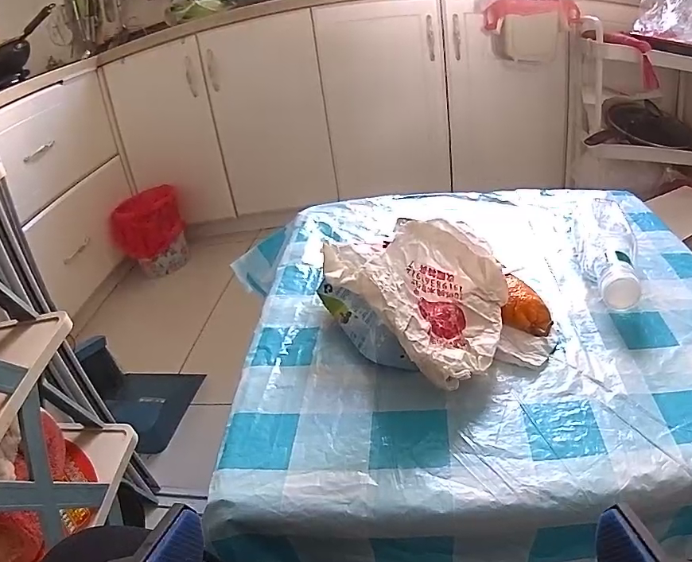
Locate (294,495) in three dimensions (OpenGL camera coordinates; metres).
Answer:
(-0.036, -0.137, -0.295)

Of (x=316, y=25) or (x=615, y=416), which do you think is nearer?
(x=615, y=416)

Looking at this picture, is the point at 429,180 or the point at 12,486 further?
the point at 429,180

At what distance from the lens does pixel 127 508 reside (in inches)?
20.42

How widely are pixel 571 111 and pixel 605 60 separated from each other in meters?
0.233

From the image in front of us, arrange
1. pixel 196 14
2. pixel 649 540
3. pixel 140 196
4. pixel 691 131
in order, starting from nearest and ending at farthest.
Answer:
pixel 649 540 → pixel 691 131 → pixel 196 14 → pixel 140 196

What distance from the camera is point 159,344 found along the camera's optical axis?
124.0 cm

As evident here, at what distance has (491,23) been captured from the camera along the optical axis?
3.834ft

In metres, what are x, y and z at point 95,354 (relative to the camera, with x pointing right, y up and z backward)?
(-0.507, -0.127, -0.890)

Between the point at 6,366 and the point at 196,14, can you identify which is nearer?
the point at 6,366

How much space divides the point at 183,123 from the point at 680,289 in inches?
58.86

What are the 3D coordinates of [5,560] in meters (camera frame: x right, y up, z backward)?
(-0.367, -0.260, -0.354)

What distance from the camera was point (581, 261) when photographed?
19.62 inches

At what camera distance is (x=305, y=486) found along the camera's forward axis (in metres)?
0.300

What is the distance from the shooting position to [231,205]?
1658mm

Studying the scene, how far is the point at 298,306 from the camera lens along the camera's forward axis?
19.40 inches

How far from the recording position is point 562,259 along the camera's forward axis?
0.506 metres

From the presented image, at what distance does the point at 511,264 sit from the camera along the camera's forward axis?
508 mm

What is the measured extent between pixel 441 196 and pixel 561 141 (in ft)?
3.037

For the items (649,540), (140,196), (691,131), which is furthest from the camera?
(140,196)

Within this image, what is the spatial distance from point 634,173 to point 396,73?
0.732 m

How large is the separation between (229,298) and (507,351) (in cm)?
109.7

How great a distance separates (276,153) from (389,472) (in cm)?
137.8
